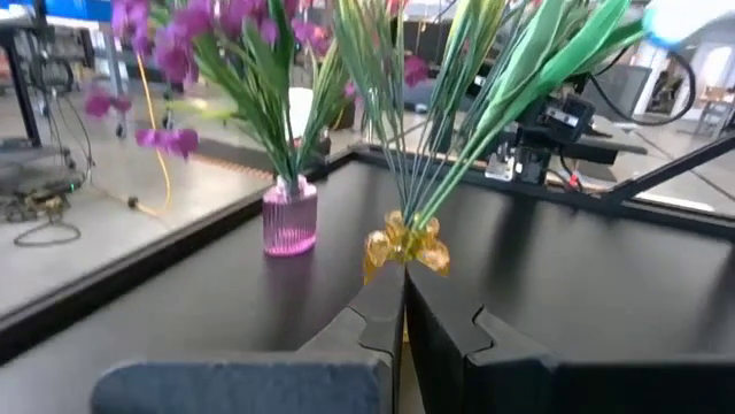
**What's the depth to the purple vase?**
About 0.408 m.

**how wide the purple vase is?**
About 0.060 m.

